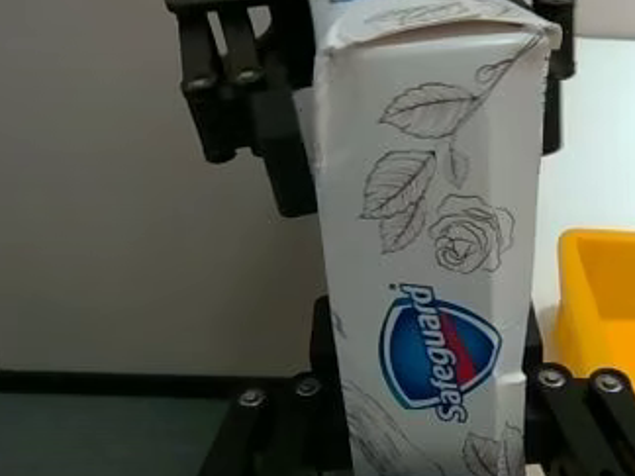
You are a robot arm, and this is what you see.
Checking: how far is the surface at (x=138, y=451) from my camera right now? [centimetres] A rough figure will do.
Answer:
about 127 centimetres
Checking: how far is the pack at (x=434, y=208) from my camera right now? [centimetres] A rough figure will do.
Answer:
about 12 centimetres
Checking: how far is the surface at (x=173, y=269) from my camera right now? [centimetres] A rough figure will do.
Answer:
about 119 centimetres
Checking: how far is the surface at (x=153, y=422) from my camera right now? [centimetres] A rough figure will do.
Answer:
about 132 centimetres
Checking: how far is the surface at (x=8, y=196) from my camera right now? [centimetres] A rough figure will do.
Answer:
about 113 centimetres
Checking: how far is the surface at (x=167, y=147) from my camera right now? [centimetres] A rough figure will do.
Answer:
about 105 centimetres
